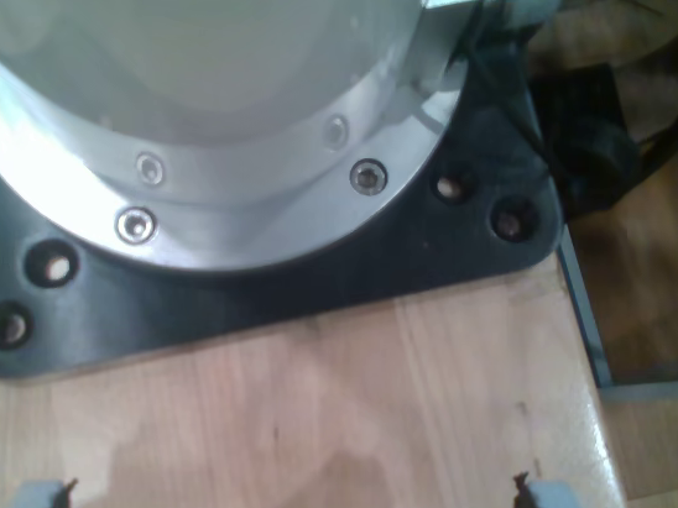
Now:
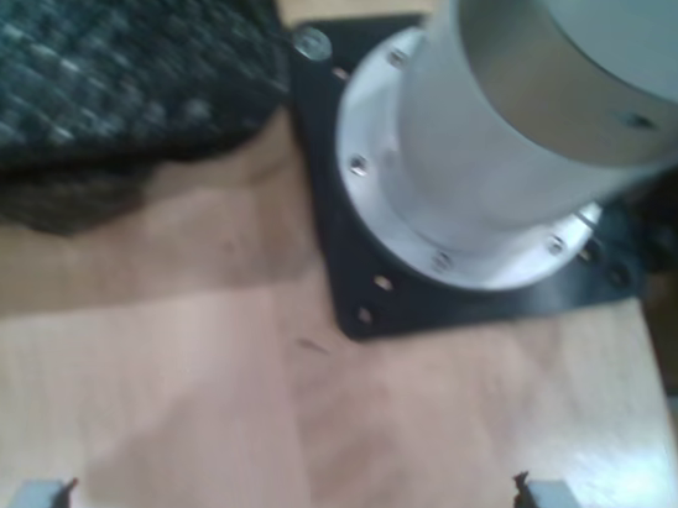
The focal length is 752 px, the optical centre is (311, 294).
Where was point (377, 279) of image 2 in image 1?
[34, 260]
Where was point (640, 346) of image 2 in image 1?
[562, 350]
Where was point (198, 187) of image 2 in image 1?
out of view
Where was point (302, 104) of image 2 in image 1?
out of view
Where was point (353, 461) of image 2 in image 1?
out of view
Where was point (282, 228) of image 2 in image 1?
out of view
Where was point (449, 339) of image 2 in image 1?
[187, 361]
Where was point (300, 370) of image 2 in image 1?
out of view
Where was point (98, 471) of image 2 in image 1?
out of view
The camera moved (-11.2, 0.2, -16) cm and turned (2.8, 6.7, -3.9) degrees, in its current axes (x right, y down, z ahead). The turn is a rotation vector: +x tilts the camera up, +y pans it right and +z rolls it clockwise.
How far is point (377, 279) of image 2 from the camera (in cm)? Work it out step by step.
Match in image 1: (34, 260)
Lens distortion: small
Corrected for the turn = (34, 260) rotated by (-2.8, -6.7, 3.9) degrees = (-68, 273)
Disparity in x = -68 - 377 = -445 px
Pixels from centre = -68 - 311 = -379 px
Depth = (focal length · move right - pixels from centre · move ahead) / disparity = (752 · (-11.2) - (-379) · (-16)) / (-445) = (-8422.4 - 6064) / (-445) = -14486.4 / (-445) = 32.6 cm
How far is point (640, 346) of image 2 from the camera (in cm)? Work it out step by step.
Match in image 1: (562, 350)
Lens distortion: small
Corrected for the turn = (562, 350) rotated by (-2.8, -6.7, 3.9) degrees = (463, 398)
Disparity in x = 463 - 640 = -177 px
Pixels from centre = 463 - 311 = 152 px
Depth = (focal length · move right - pixels from centre · move ahead) / disparity = (752 · (-11.2) - 152 · (-16)) / (-177) = (-8422.4 - (-2432)) / (-177) = -5990.4 / (-177) = 33.8 cm
